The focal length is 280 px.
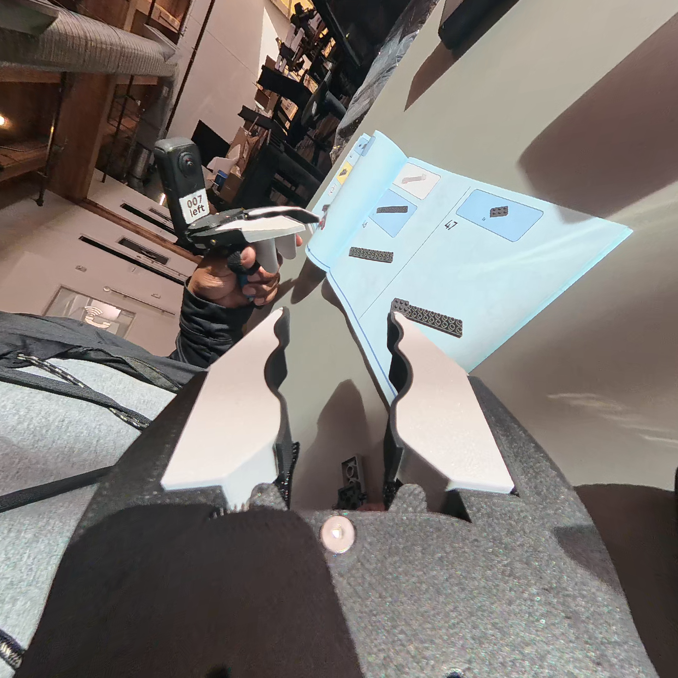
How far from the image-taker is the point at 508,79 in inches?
7.48

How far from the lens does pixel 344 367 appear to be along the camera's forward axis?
0.219m

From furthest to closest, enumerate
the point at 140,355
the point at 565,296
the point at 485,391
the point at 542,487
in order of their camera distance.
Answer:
the point at 140,355 → the point at 565,296 → the point at 485,391 → the point at 542,487

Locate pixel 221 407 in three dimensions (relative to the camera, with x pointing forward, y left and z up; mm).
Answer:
(79, 33, -19)

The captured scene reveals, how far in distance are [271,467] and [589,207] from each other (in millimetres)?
159

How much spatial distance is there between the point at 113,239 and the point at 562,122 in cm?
653.8

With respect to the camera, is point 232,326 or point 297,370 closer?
point 297,370

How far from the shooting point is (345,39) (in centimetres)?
100.7

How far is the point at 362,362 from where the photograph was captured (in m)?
0.203

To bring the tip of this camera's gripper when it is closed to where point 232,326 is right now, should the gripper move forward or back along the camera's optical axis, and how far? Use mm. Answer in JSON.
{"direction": "forward", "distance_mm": 254}

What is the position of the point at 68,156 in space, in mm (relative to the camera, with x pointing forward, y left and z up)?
(4616, 4387, 2960)

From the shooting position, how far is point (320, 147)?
3.641 metres

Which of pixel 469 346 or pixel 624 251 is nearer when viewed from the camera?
pixel 624 251

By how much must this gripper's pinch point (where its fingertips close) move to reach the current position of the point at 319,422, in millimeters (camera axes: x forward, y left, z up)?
(65, 14, -79)

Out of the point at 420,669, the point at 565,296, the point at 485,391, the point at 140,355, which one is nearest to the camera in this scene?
the point at 420,669

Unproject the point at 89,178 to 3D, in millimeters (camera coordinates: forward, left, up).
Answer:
(4921, 4322, 2783)

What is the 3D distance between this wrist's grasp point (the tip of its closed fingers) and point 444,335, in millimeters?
60

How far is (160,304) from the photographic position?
4653mm

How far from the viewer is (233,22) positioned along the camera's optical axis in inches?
192.57

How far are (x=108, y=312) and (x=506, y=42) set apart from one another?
16.028 ft

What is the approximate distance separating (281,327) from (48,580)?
0.246 m

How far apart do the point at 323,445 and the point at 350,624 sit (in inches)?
6.55

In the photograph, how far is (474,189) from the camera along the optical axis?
0.177 meters

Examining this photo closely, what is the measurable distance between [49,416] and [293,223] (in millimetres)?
279

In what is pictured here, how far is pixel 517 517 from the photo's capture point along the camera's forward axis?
57 mm

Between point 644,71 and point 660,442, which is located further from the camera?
point 644,71

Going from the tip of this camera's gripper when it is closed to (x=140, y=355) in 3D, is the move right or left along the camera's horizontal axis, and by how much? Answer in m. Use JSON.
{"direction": "left", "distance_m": 0.249}
